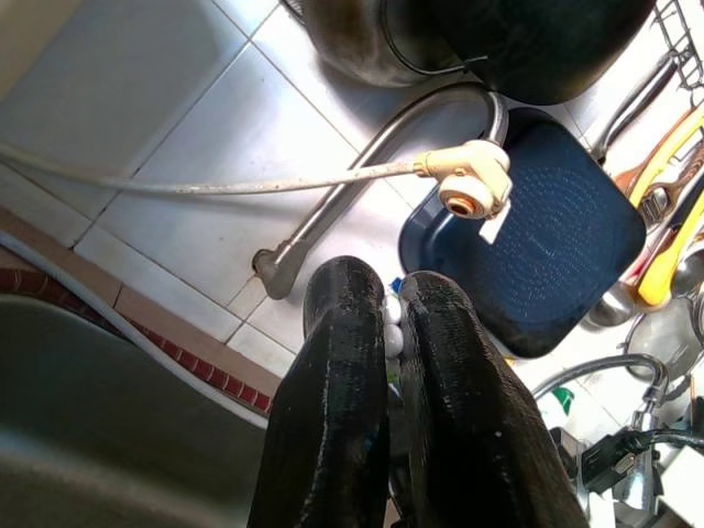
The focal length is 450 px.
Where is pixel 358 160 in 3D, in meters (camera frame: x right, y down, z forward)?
(0.005, -0.116, 0.503)

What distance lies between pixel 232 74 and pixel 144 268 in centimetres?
22.3

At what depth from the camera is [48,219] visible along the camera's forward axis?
42.4 centimetres

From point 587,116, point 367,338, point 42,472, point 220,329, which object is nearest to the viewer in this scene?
point 367,338

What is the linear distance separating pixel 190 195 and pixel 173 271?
0.09m

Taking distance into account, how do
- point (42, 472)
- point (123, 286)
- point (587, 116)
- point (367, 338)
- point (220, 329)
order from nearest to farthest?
point (367, 338) → point (42, 472) → point (123, 286) → point (220, 329) → point (587, 116)

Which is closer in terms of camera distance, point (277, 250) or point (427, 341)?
point (427, 341)

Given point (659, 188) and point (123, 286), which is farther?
point (659, 188)

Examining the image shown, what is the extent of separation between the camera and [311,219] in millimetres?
495

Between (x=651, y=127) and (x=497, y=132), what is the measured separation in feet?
1.48

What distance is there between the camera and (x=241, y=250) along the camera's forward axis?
50.2 centimetres

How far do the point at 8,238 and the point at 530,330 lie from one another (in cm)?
57.7

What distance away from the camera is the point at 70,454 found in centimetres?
40.8

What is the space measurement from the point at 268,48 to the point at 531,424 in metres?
0.47

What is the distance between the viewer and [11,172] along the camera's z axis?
1.314ft

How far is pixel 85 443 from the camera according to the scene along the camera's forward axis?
41.1cm

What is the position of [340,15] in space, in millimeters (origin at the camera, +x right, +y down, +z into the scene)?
(-11, -203, 364)

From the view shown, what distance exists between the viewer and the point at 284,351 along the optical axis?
568 mm

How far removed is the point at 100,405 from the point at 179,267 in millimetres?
155

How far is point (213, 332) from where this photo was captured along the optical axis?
524 millimetres

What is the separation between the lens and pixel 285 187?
44.5cm

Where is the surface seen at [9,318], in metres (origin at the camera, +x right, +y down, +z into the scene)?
(-0.270, 0.044, 0.345)

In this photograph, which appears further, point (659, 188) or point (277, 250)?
point (659, 188)
